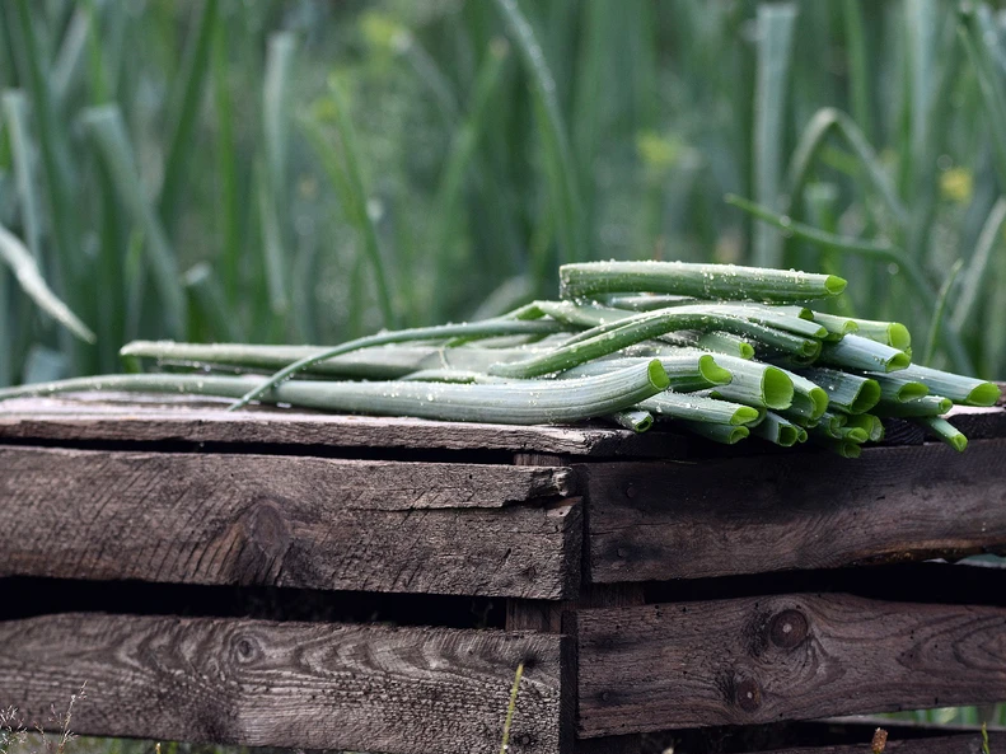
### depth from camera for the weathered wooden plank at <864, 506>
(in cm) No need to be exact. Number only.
125

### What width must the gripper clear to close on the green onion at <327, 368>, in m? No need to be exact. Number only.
0.02

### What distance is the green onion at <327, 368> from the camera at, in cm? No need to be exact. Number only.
136

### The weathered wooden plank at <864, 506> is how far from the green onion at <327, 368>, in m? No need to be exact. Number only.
0.38

